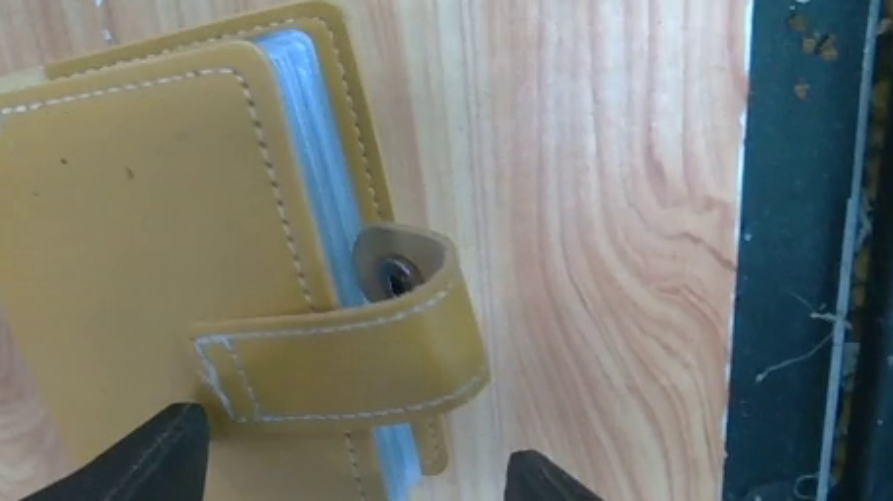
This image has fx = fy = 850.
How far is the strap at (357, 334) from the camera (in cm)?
14.1
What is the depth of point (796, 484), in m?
0.217
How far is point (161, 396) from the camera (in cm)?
14.8
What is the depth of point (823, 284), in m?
0.190
